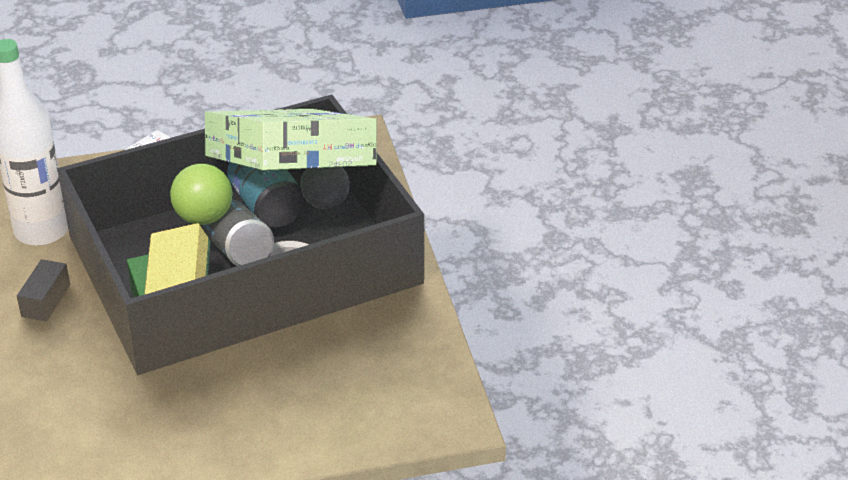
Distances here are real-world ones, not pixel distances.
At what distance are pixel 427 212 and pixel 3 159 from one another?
1277 millimetres

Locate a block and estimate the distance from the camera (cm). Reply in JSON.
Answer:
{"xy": [43, 290], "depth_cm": 202.8}

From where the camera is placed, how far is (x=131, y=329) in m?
1.914

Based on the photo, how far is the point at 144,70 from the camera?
360.8 cm

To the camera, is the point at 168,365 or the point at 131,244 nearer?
the point at 168,365

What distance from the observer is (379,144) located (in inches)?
92.03

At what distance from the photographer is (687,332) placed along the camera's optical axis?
2.945 metres

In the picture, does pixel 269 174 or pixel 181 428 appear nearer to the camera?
pixel 181 428

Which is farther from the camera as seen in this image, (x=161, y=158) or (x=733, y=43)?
(x=733, y=43)

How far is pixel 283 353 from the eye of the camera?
6.548 feet

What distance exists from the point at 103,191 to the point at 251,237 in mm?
245

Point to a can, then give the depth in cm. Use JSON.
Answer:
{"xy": [268, 193], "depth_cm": 209.8}

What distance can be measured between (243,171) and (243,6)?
69.15 inches

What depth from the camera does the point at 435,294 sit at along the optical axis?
2.083 metres

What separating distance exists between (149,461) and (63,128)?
1.722 m

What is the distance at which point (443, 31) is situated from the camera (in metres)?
3.740

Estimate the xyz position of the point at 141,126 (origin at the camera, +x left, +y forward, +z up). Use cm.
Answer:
(62.0, 344.0, 24.9)

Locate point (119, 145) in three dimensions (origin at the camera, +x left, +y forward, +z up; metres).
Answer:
(0.658, 3.387, 0.204)

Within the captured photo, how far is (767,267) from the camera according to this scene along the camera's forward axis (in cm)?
308.8
